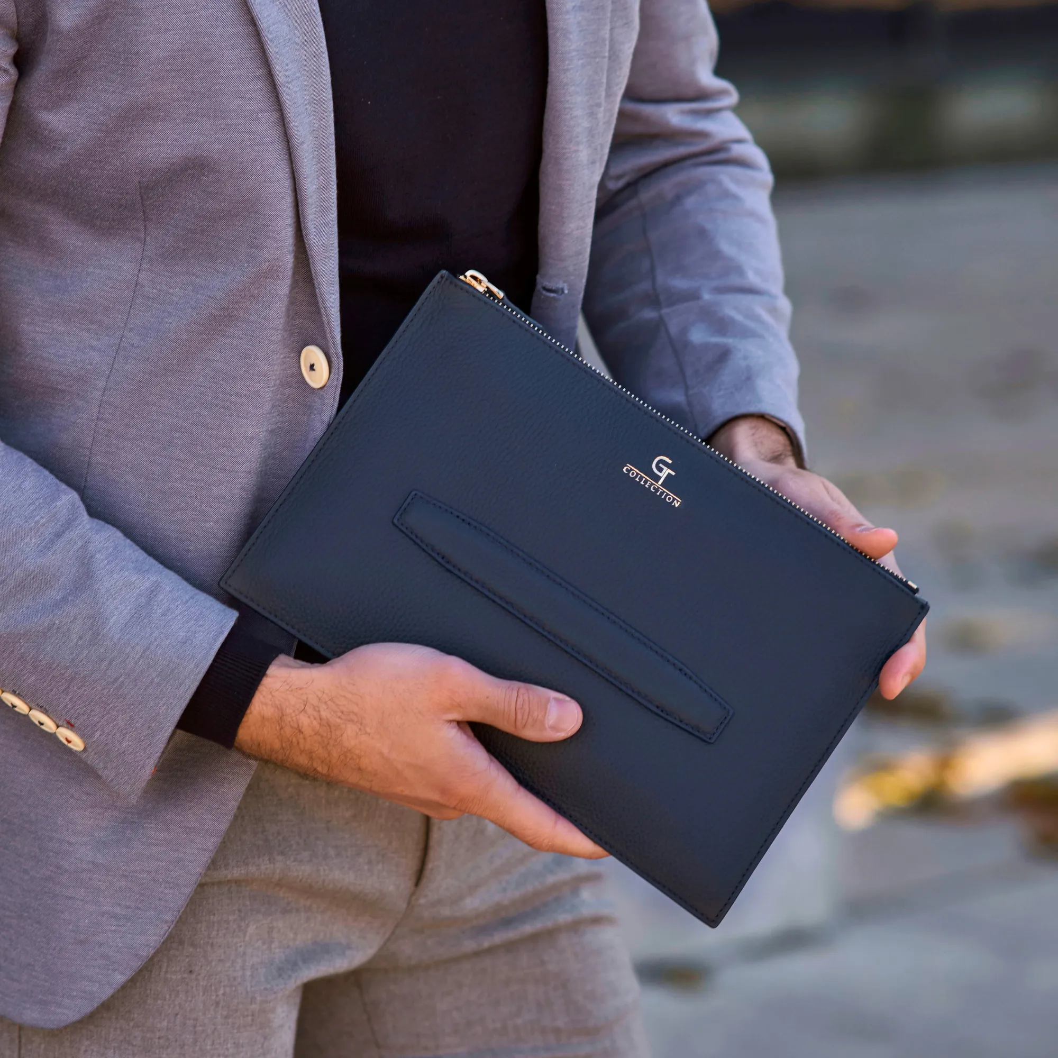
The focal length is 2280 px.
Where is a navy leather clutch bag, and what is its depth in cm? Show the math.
Location: (587, 585)
Edges: (344, 410), (820, 759)
Apparent size = sqrt((820 - 344)^2 + (759 - 410)^2) = 590 px
True size: about 28.9 cm
Distance = focal length * true size / apparent size = 2280 * 28.9 / 590 = 111.7 cm
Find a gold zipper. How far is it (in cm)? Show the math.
Location: (526, 319)
Edges: (462, 275), (916, 592)
Apparent size = sqrt((916 - 462)^2 + (592 - 275)^2) = 554 px
True size: about 27.6 cm
Distance = focal length * true size / apparent size = 2280 * 27.6 / 554 = 113.6 cm
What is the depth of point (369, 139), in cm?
113.9
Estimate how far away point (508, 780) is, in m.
1.09
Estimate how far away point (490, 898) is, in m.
1.25
